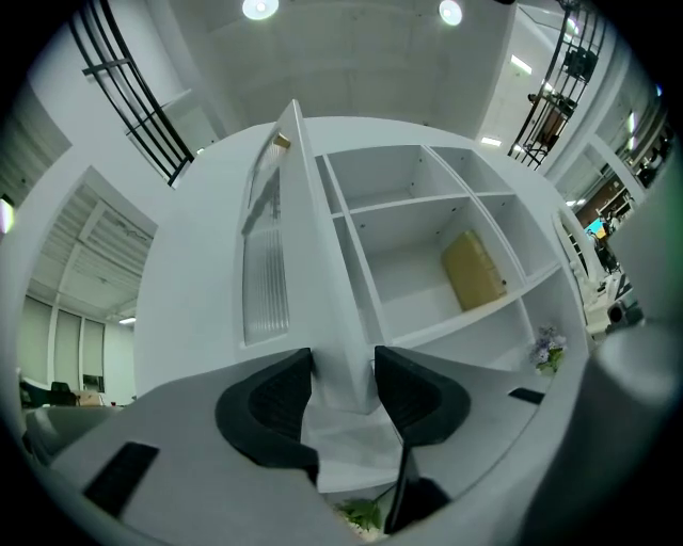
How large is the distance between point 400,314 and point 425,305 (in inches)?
3.77

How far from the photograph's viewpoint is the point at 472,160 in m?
0.544

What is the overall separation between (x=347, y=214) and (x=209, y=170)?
1641mm

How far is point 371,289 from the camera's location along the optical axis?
1.021ft

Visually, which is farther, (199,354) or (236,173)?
(236,173)

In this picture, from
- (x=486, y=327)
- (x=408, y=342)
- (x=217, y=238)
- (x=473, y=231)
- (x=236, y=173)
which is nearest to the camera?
(x=408, y=342)

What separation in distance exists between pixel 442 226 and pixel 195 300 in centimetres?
111.6

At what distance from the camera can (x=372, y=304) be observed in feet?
1.011

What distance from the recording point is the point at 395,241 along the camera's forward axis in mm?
556

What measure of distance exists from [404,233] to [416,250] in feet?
0.405

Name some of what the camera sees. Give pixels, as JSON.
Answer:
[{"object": "cabinet door", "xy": [280, 257]}]

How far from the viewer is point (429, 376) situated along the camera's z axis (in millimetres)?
48

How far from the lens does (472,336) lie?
1.540 ft

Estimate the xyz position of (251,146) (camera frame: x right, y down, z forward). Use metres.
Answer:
(-0.820, -1.163, 1.145)

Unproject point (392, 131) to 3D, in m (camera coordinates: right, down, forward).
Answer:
(0.431, -1.175, 1.051)

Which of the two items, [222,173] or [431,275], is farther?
[222,173]

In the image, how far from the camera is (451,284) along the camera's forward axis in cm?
53.1

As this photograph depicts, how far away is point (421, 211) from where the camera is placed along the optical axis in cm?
43.1
